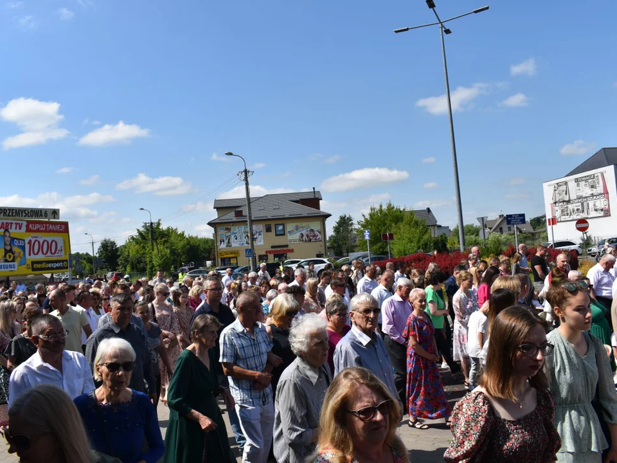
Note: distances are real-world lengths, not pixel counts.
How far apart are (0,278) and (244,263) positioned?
111 feet

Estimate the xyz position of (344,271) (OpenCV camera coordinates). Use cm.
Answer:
(105, 117, 1550)

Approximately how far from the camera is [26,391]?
251 cm

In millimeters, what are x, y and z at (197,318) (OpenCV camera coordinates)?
(-982, 772, 4693)

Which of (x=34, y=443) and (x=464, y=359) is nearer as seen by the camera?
(x=34, y=443)

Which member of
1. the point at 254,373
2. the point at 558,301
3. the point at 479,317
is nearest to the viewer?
the point at 558,301

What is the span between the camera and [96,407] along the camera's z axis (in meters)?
3.34

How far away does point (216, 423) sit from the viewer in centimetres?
441

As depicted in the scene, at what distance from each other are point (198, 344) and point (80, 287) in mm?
8113

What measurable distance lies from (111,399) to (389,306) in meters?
4.96

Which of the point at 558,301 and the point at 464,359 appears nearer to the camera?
the point at 558,301

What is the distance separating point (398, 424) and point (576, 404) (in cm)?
145

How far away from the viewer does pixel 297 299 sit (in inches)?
296

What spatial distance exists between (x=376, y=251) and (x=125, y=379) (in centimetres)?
4956

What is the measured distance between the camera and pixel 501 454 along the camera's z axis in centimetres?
272

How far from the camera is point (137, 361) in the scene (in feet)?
18.0

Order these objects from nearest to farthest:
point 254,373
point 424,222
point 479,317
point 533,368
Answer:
point 533,368
point 254,373
point 479,317
point 424,222

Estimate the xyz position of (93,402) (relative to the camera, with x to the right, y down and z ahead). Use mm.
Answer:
(-1369, 1091, 3361)

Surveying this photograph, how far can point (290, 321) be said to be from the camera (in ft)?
19.0

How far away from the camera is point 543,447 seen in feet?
9.28

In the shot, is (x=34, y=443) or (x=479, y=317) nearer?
(x=34, y=443)

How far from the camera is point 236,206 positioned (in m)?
77.8

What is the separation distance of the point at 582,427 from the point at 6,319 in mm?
7587
